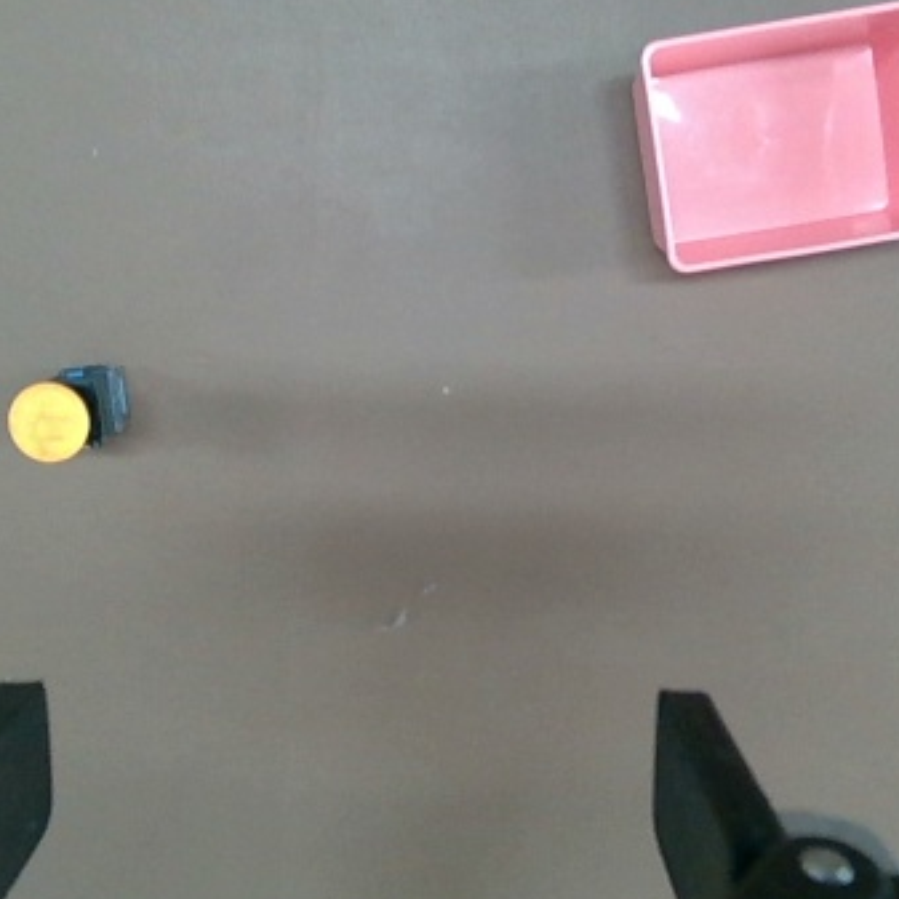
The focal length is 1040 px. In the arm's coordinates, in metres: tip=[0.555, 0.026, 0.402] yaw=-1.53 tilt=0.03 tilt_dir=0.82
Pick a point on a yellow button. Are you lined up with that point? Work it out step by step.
Yellow button: at (46, 414)
Where the gripper would land: (421, 380)
Gap right in the picture ~ -0.178 m
Gap up in the picture ~ -0.004 m
Picture right, in the arm's axes = (cos(yaw), sin(yaw)) = (cos(-1.53), sin(-1.53)) = (0.041, -0.999)
Picture up, in the arm's axes = (-sin(yaw), cos(yaw)) = (0.999, 0.041)
Move = gap right * picture right + gap up * picture up = -0.178 * (0.041, -0.999) + (-0.004) * (0.999, 0.041) = (-0.011, 0.178) m
Goal = tip + move = (0.555, 0.026) + (-0.011, 0.178) = (0.544, 0.204) m
Distance to move = sqrt((-0.011)**2 + 0.178**2) = 0.178 m
Lined up (within 0.02 m)? 0.178 >= 0.02, so no
